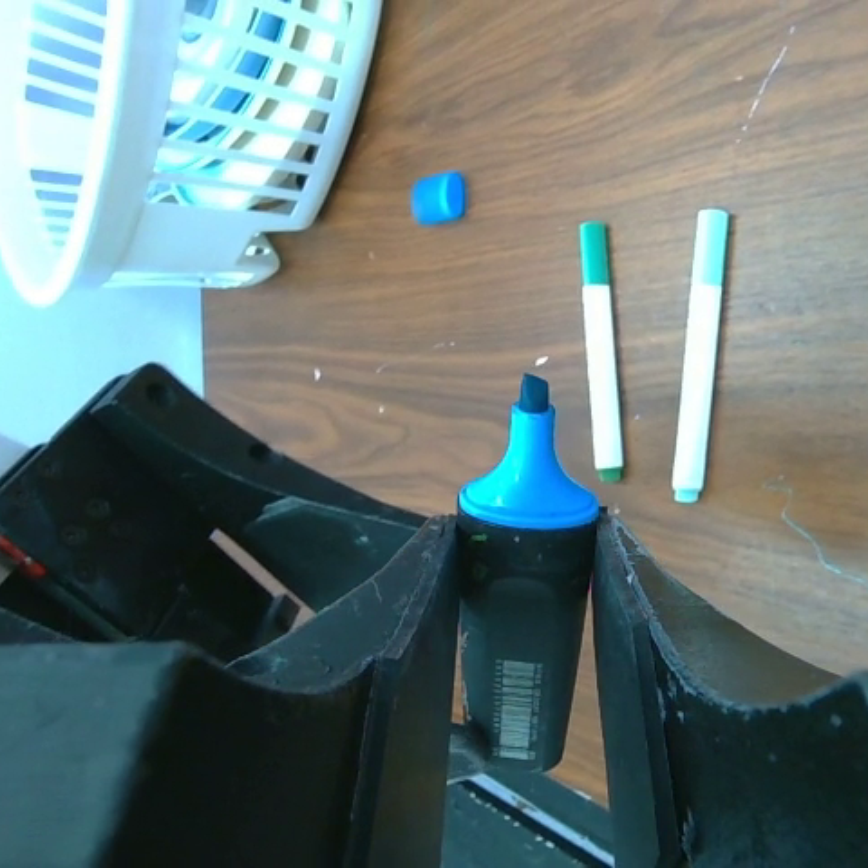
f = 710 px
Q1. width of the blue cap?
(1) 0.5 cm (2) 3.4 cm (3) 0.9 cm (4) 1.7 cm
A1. 2

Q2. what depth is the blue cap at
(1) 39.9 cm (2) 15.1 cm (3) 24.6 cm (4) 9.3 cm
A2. 1

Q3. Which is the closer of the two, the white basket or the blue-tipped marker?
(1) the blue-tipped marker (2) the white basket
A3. 1

